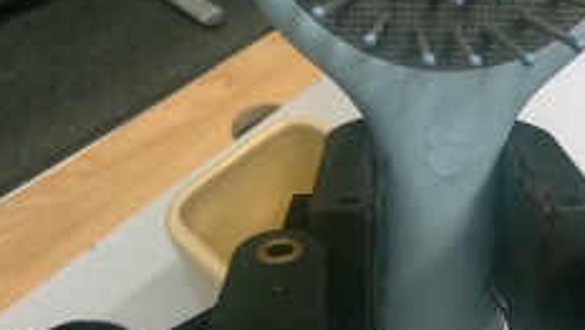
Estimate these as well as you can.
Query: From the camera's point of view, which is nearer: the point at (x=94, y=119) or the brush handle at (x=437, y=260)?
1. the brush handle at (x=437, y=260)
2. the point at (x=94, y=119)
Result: 1
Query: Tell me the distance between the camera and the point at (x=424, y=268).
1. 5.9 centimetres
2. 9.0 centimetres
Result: 2
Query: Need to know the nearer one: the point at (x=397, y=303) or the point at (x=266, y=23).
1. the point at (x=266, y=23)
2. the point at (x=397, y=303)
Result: 2
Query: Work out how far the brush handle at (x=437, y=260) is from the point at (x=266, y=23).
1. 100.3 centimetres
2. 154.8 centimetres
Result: 2
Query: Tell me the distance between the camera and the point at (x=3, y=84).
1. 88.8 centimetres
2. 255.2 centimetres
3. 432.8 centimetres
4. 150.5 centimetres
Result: 4
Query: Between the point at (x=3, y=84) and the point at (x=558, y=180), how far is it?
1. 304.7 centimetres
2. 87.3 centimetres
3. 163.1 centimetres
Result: 3
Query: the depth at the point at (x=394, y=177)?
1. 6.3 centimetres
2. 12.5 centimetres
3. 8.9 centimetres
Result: 3
